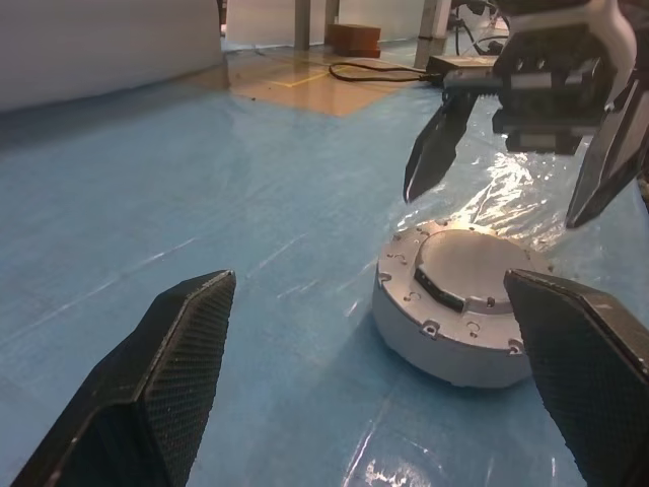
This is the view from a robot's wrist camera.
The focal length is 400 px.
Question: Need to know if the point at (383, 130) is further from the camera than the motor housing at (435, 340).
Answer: Yes

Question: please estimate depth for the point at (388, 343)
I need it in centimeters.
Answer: About 19.8 cm.

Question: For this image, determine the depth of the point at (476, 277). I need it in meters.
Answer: It's 0.190 m away.

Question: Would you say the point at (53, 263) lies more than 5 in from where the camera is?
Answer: Yes

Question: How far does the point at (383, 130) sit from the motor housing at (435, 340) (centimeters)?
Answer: roughly 39.4 cm

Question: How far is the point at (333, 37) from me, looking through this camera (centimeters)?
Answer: Approximately 98.8 cm.

